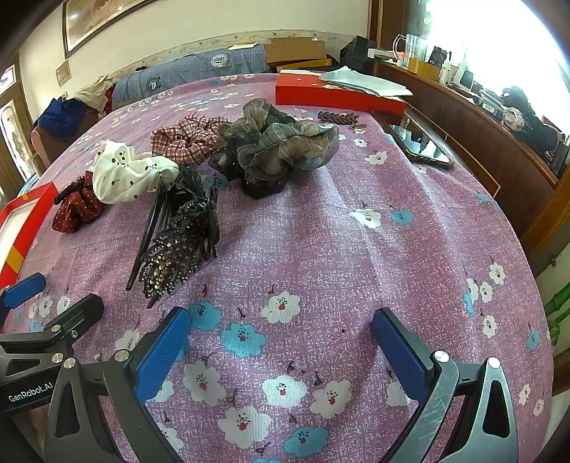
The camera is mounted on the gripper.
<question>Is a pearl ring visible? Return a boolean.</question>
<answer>False</answer>
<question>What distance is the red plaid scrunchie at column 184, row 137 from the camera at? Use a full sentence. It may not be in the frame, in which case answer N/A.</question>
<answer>The red plaid scrunchie at column 184, row 137 has a depth from the camera of 17.4 cm.</answer>
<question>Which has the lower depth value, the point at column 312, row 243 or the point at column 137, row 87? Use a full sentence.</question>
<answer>Measured from the camera, the closer of the point at column 312, row 243 and the point at column 137, row 87 is the point at column 312, row 243.</answer>
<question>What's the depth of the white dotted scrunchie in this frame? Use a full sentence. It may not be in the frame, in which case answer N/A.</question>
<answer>From where the picture was taken, the white dotted scrunchie is about 12.7 cm away.</answer>
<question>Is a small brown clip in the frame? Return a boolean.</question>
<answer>True</answer>
